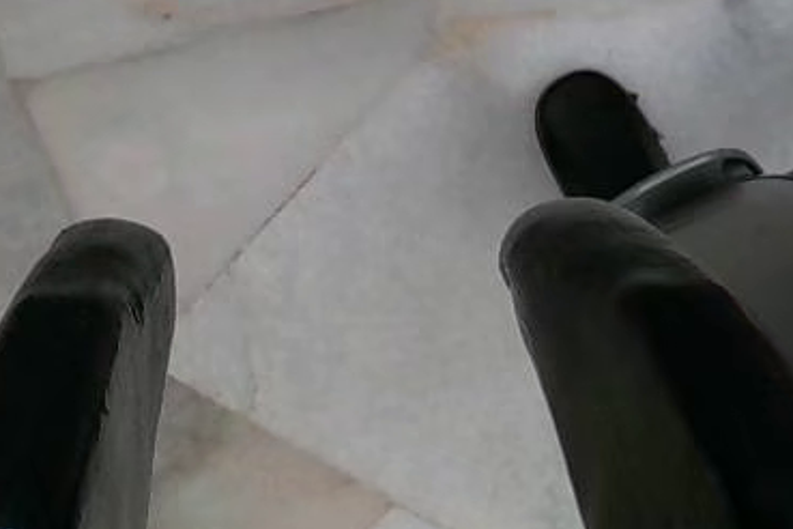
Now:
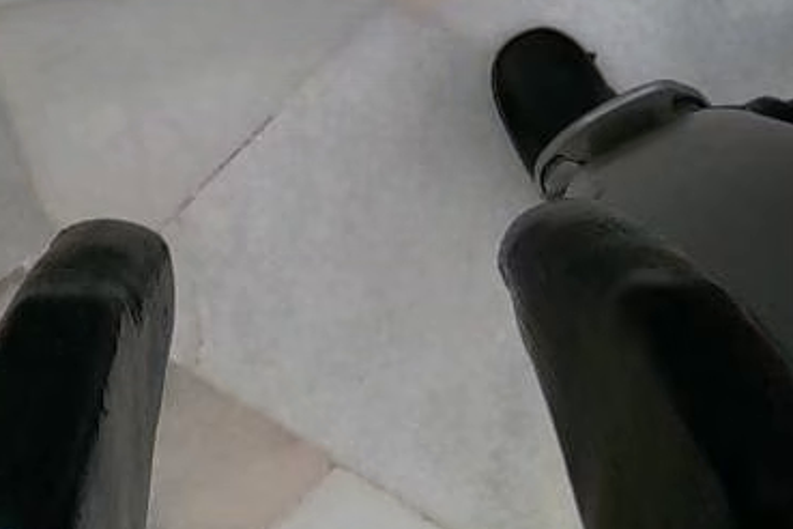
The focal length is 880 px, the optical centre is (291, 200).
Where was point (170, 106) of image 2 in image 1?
[217, 164]
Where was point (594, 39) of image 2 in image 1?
[630, 82]
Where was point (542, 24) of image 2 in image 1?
[580, 68]
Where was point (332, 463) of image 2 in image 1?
[388, 503]
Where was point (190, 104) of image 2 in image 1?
[235, 161]
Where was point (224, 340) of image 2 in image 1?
[278, 388]
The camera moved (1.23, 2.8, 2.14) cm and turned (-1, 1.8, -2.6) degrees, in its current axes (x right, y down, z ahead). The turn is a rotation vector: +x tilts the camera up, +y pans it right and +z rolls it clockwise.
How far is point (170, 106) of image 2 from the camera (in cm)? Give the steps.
Match in image 1: (217, 164)
Lens distortion: small
With the camera's turn undone = (217, 164) rotated by (1, -1.8, 2.6) degrees = (191, 145)
Parallax in y = 145 − 106 = 39 px
Pixels from centre = 145 − 200 = -55 px
Depth = (focal length × move down − pixels from centre × move ahead) / parallax = (880 × 2.8 − (-55) × 2.14) / 39 = (2464 − (-117.7)) / 39 = 2581.7 / 39 = 66.2 cm
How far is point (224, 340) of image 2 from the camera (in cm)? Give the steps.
Match in image 1: (278, 388)
Lens distortion: small
With the camera's turn undone = (278, 388) rotated by (1, -1.8, 2.6) degrees = (242, 371)
Parallax in y = 371 − 340 = 31 px
Pixels from centre = 371 − 200 = 171 px
Depth = (focal length × move down − pixels from centre × move ahead) / parallax = (880 × 2.8 − 171 × 2.14) / 31 = (2464 − 365.94) / 31 = 2098.06 / 31 = 67.7 cm
